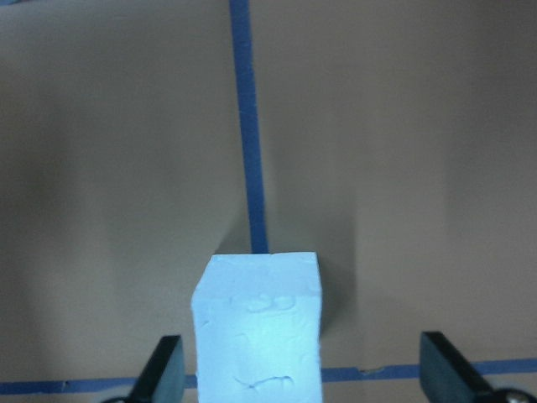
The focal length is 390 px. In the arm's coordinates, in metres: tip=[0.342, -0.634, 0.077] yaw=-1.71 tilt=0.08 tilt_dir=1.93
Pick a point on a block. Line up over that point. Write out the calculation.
Block: at (256, 302)
Spot straight below the gripper: (299, 325)
Offset right in the image ≈ -0.019 m
Offset up in the image ≈ 0.012 m
Image right, in the arm's axes = (cos(yaw), sin(yaw)) = (cos(-1.71), sin(-1.71)) = (-0.139, -0.990)
Image up, in the arm's axes = (-sin(yaw), cos(yaw)) = (0.990, -0.139)
Move = offset right * image right + offset up * image up = -0.019 * (-0.139, -0.990) + 0.012 * (0.990, -0.139) = (0.015, 0.017) m
Goal = tip + move = (0.342, -0.634) + (0.015, 0.017) = (0.357, -0.617) m
Distance to move = sqrt(0.015^2 + 0.017^2) = 0.023 m
Already lined up (within 0.02 m)? 0.023 >= 0.02, so no
